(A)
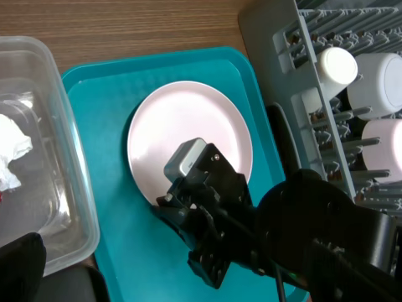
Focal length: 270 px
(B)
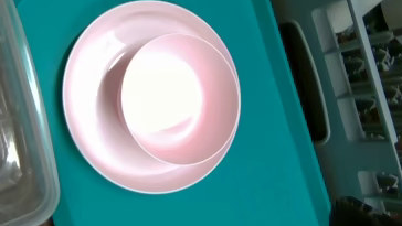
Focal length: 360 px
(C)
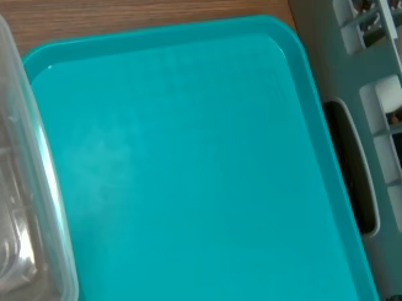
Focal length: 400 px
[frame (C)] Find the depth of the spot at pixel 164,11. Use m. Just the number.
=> 0.391
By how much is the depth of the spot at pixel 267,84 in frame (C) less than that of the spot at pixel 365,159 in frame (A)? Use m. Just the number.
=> 0.065
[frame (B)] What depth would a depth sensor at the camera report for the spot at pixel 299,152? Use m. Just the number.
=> 0.454
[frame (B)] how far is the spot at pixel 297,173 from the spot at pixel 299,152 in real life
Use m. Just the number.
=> 0.025
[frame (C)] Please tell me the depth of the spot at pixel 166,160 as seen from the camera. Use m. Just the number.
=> 0.362
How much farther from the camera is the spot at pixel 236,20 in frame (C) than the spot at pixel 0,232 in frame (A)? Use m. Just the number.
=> 0.148
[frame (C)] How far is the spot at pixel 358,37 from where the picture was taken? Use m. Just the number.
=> 0.409
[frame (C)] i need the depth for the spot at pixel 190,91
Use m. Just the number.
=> 0.385
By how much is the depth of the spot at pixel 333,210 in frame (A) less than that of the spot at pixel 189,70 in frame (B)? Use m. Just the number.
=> 0.219
